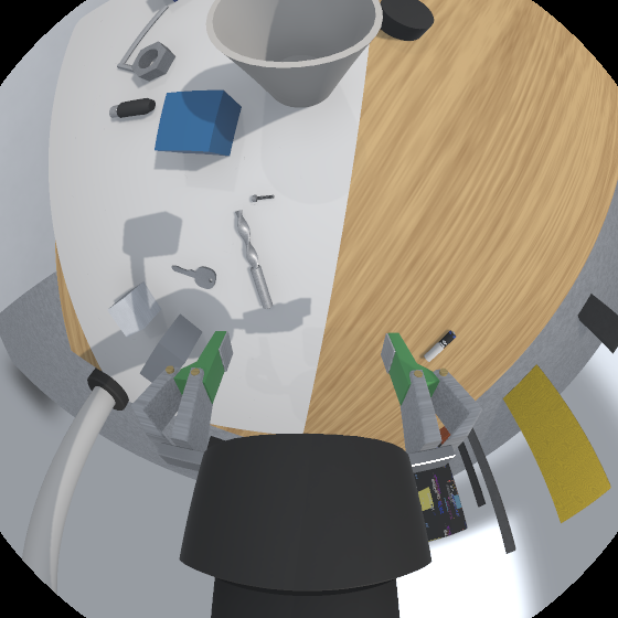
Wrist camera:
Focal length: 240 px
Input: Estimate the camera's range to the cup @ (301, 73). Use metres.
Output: approx. 0.062 m
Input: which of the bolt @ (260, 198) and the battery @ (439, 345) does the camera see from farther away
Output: the battery
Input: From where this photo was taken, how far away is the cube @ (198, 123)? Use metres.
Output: approx. 0.103 m
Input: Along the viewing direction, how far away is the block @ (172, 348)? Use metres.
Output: approx. 0.193 m
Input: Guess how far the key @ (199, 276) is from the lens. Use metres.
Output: approx. 0.200 m
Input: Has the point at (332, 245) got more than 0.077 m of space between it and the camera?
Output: yes
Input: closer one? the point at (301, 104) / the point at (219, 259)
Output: the point at (301, 104)
